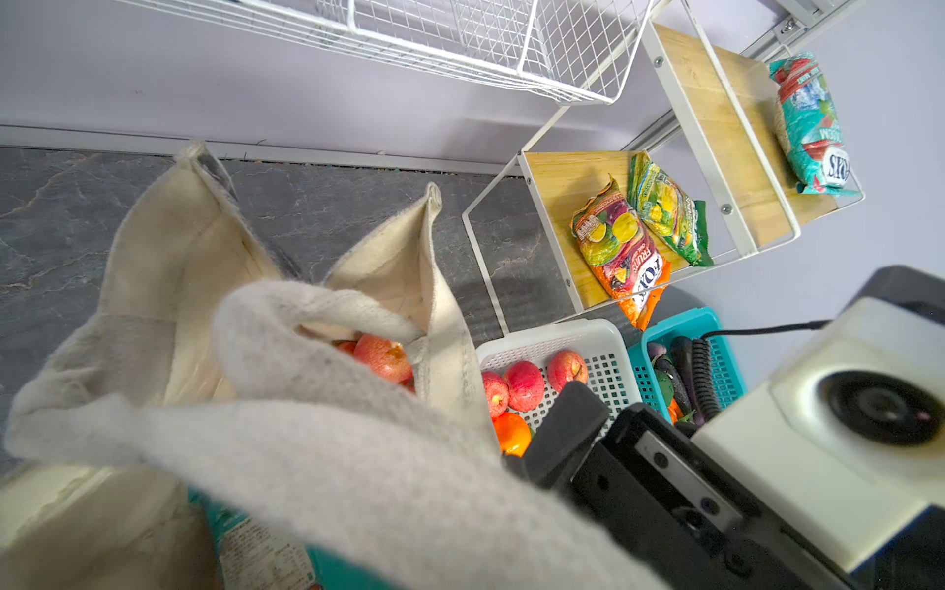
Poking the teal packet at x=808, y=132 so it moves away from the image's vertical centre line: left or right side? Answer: left
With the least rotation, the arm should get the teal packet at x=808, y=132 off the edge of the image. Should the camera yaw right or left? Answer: left
